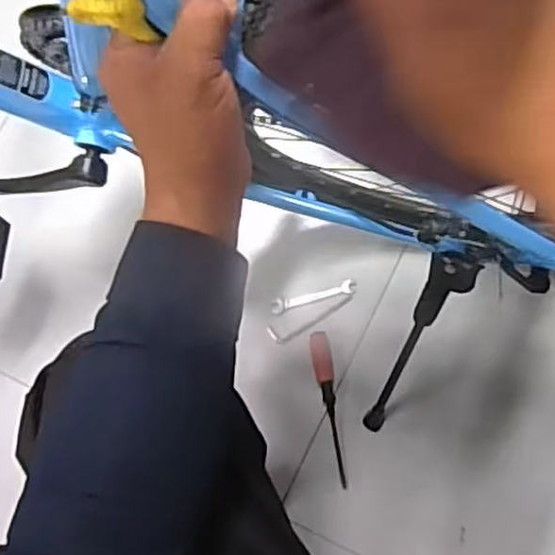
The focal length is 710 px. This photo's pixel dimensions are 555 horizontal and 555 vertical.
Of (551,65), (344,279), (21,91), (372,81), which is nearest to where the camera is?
(551,65)

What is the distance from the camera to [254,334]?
0.956 m

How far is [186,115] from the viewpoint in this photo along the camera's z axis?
367 millimetres

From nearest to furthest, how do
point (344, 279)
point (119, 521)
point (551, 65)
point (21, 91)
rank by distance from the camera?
point (551, 65) < point (119, 521) < point (21, 91) < point (344, 279)

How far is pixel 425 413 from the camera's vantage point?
0.925m

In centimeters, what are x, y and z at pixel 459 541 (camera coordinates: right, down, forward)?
(23.1, 33.5, 88.9)

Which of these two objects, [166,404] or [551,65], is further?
[166,404]

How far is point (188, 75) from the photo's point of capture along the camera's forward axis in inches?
14.34

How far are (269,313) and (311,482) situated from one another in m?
0.231

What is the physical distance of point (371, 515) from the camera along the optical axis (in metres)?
0.894

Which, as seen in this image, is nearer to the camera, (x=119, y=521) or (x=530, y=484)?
(x=119, y=521)

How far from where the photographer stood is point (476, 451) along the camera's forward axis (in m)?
0.919

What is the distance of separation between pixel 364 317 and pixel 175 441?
0.588 metres

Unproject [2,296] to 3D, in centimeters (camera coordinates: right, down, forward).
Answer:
(-37.9, 2.7, 98.4)

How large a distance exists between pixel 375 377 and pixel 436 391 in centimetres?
8.2

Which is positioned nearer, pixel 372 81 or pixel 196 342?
pixel 372 81

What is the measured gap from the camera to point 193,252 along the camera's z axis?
0.410 meters

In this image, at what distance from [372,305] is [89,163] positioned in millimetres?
434

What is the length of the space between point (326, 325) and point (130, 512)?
60.1 centimetres

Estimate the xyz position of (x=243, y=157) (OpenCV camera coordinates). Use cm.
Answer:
(-1.9, -6.8, 40.6)

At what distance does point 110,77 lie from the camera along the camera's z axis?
0.389 m

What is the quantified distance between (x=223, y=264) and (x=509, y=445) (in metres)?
0.648

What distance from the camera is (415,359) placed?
0.934m
